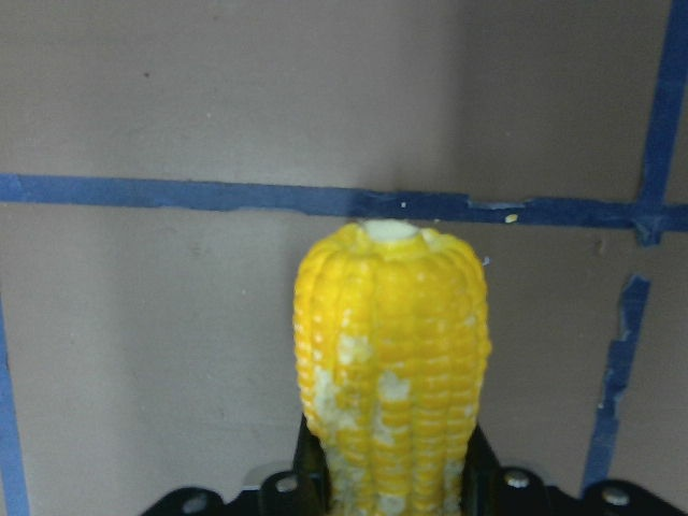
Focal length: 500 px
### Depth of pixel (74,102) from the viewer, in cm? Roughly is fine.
17

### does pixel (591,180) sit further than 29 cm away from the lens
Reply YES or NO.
NO

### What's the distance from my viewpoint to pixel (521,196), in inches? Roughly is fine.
7

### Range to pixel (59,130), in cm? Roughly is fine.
17

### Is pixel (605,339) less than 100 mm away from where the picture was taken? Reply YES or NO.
NO

